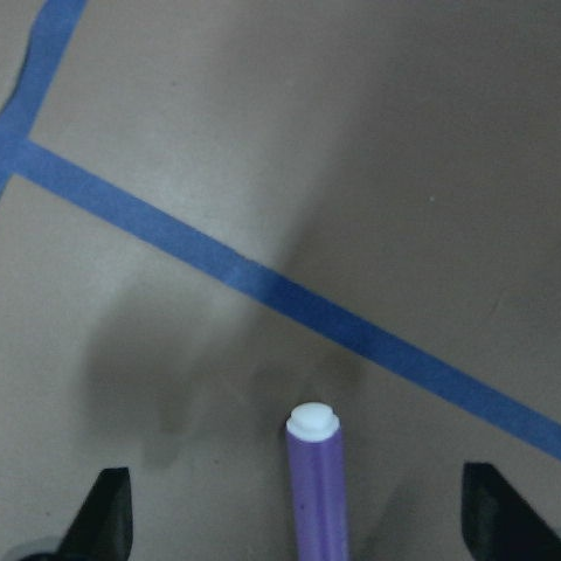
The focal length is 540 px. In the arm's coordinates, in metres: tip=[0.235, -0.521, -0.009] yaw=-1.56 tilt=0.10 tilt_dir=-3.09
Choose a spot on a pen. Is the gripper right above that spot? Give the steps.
Pen: at (318, 484)
Going straight down, the gripper lands at: (292, 477)
Gap right in the picture ≈ 0.007 m
Gap up in the picture ≈ 0.000 m
Picture right, in the arm's axes = (cos(yaw), sin(yaw)) = (cos(-1.56), sin(-1.56)) = (0.011, -1.000)
Picture up, in the arm's axes = (-sin(yaw), cos(yaw)) = (1.000, 0.011)
Move = gap right × picture right + gap up × picture up = 0.007 × (0.011, -1.000) + 0.000 × (1.000, 0.011) = (0.000, -0.007) m
New position = tip + move = (0.235, -0.521) + (0.000, -0.007) = (0.235, -0.528) m
Length of the move = √(0.000² + (-0.007)²) = 0.007 m
Lined up (within 0.02 m)? 0.007 < 0.02, so yes
